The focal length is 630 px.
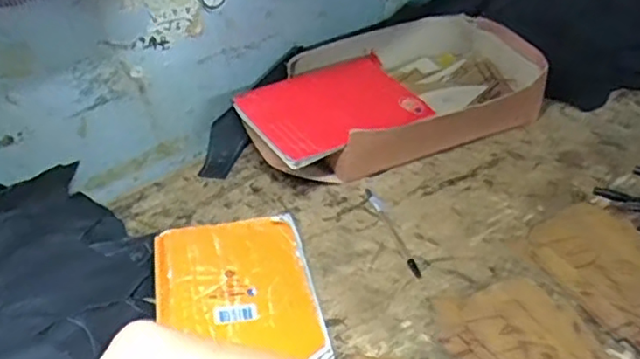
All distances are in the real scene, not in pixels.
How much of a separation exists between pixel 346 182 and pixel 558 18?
0.436m

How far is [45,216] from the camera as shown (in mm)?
654

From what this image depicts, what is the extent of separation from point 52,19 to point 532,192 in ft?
1.751

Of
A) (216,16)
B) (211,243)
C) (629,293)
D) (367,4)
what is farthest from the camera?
(367,4)

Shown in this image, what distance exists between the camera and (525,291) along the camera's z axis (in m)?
0.583

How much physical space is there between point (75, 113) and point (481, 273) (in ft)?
1.491

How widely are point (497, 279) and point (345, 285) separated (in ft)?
0.482

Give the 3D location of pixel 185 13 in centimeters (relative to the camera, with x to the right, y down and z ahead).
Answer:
(-14.9, -18.4, 69.7)

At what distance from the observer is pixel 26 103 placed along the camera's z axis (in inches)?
24.96

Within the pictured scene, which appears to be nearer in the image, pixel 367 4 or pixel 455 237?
pixel 455 237

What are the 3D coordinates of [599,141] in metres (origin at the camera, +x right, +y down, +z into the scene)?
(0.343, -0.046, 0.768)

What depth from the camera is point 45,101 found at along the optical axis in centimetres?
64.6

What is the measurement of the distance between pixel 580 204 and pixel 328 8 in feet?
1.316

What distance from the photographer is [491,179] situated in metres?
0.723

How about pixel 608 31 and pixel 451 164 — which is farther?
pixel 608 31

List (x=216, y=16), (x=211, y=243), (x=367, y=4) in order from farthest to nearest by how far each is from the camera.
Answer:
1. (x=367, y=4)
2. (x=216, y=16)
3. (x=211, y=243)

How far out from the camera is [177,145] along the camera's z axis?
0.775 metres

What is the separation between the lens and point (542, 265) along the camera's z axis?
61.1cm

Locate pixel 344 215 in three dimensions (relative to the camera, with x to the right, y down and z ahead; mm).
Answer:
(27, 39, 688)

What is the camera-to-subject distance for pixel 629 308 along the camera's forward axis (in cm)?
55.6

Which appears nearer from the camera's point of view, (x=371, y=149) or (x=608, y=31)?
(x=371, y=149)

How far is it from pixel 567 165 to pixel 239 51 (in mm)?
415

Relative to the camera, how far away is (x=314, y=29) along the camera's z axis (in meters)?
0.826
